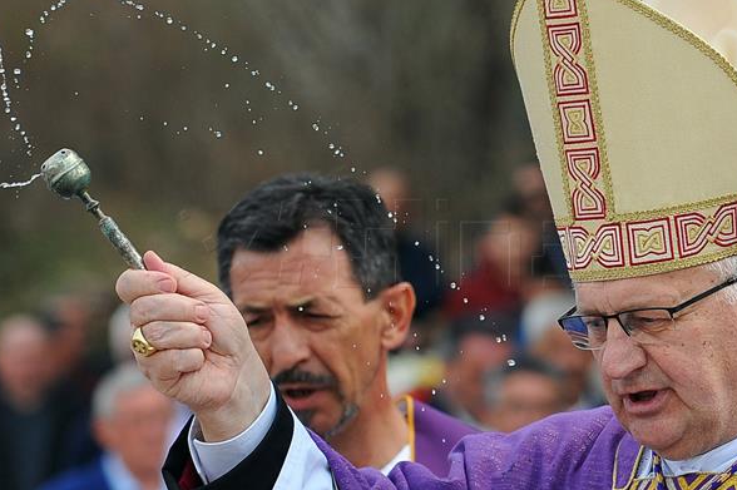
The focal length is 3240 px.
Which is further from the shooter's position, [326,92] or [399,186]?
[326,92]

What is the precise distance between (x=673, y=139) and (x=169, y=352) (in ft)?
3.35

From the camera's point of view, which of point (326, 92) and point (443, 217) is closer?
point (443, 217)

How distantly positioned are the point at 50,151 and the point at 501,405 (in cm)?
541

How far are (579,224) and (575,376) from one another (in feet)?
22.8

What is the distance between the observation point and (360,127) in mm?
20110

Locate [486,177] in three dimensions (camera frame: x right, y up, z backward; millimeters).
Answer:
(928, 530, -25400)

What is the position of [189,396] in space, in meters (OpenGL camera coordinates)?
(-0.31, -0.27, -5.71)

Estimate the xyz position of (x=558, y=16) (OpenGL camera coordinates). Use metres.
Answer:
(0.35, 0.41, -5.89)

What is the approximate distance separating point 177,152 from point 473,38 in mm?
2627

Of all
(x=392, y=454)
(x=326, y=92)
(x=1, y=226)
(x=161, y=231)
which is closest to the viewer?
(x=392, y=454)

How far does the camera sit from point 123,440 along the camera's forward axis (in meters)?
12.2

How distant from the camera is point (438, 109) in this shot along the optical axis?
26.9 meters

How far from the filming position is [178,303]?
18.1 feet

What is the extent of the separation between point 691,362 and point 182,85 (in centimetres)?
500

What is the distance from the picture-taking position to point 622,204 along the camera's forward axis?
5.98 m

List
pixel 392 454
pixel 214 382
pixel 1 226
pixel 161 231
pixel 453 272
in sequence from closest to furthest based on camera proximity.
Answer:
pixel 214 382, pixel 392 454, pixel 453 272, pixel 161 231, pixel 1 226

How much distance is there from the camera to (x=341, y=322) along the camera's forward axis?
7153 millimetres

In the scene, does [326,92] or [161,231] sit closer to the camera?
[161,231]

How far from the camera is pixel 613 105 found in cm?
592

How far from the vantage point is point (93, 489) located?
11.5m

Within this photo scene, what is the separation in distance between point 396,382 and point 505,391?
0.47 metres

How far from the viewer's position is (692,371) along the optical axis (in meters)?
5.68
